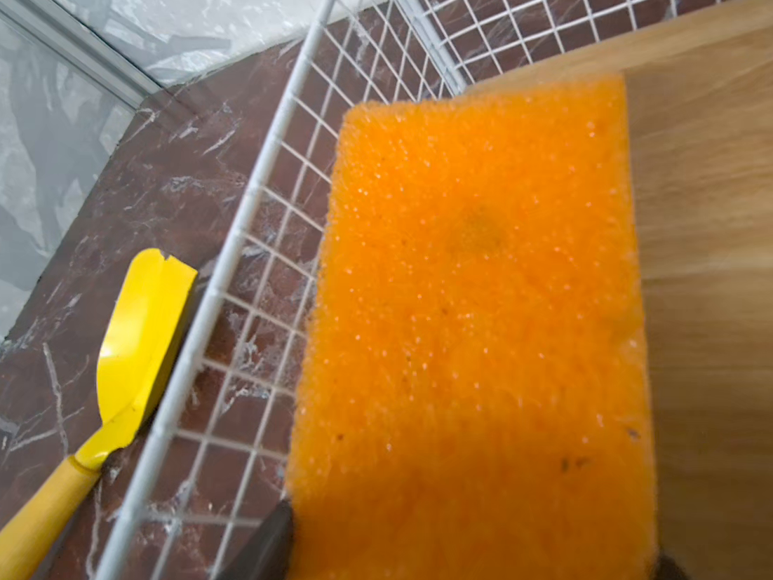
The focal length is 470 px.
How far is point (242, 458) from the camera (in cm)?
19.2
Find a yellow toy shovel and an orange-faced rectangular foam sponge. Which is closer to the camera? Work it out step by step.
Yellow toy shovel: pixel (141, 344), depth ≈ 23.9 cm
Orange-faced rectangular foam sponge: pixel (473, 455), depth ≈ 7.9 cm
Comparison: 7.9 < 23.9
Closer: orange-faced rectangular foam sponge
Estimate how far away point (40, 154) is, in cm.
44.9
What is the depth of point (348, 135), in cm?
11.3
